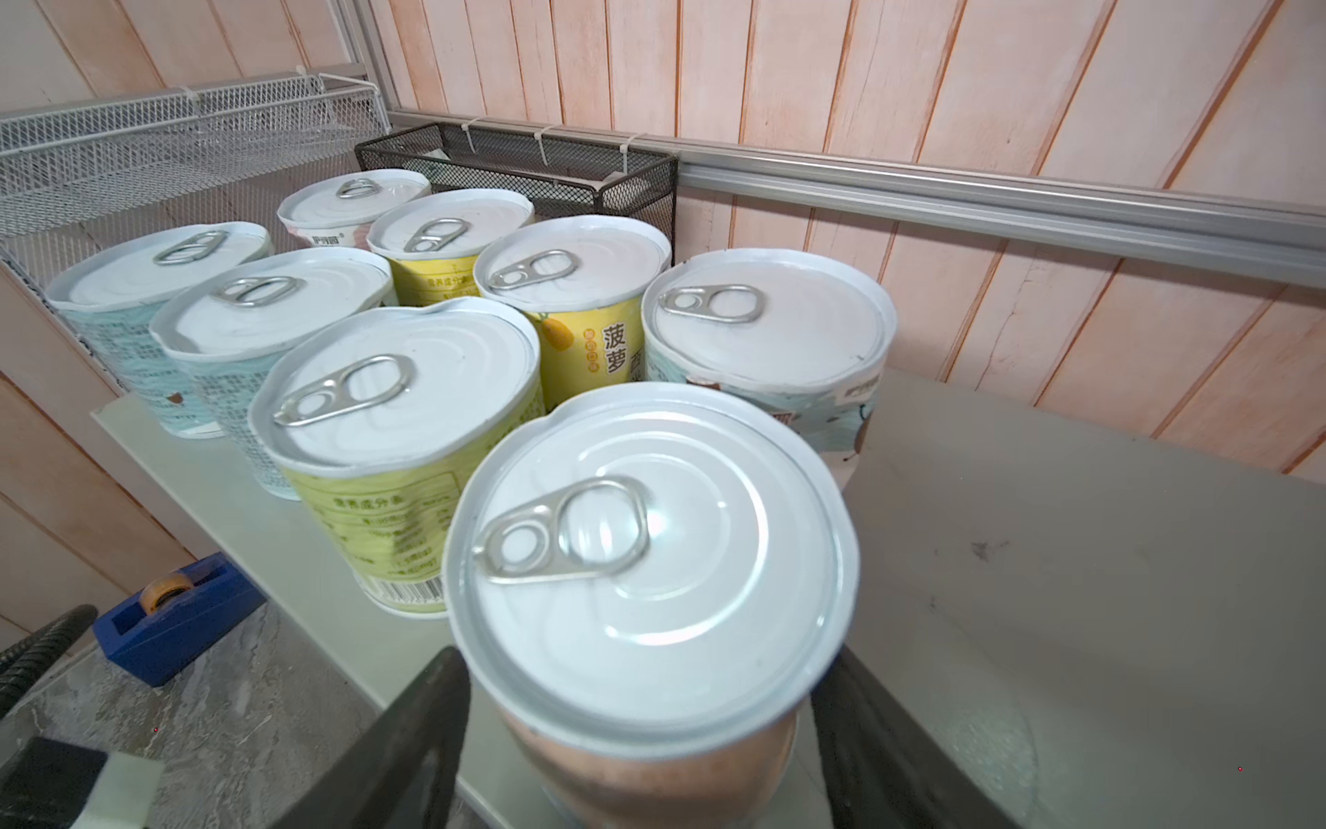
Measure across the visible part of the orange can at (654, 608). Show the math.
Physical span: about 6.7 cm
Edges: (454, 521), (818, 681)
Apparent span = sqrt((818 - 454)^2 + (681 - 521)^2) = 398 px
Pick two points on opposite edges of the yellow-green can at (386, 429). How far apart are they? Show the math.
Physical span: about 7.7 cm
Edges: (333, 538), (451, 299)
Apparent span = sqrt((451 - 333)^2 + (538 - 299)^2) = 267 px
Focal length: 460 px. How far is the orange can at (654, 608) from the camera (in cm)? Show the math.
Depth = focal length * physical span / apparent span = 460 * 6.7 / 398 = 7.7 cm
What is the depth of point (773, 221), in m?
0.433
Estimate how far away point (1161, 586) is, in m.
0.135
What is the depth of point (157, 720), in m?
0.448
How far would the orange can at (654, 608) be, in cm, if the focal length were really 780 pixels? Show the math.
Depth = focal length * physical span / apparent span = 780 * 6.7 / 398 = 13.1 cm
